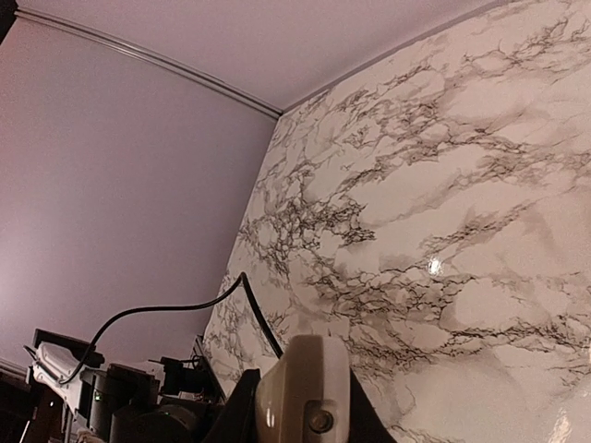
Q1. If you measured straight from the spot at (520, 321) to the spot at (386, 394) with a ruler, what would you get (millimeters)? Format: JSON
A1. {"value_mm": 153}

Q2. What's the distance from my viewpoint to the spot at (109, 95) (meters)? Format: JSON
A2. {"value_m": 0.766}

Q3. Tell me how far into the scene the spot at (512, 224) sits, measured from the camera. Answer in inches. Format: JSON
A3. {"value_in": 8.9}

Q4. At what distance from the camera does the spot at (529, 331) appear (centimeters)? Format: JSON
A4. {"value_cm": 18.1}

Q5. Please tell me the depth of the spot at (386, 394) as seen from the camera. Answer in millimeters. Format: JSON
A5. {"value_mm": 277}

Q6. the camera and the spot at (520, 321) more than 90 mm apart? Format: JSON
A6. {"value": true}

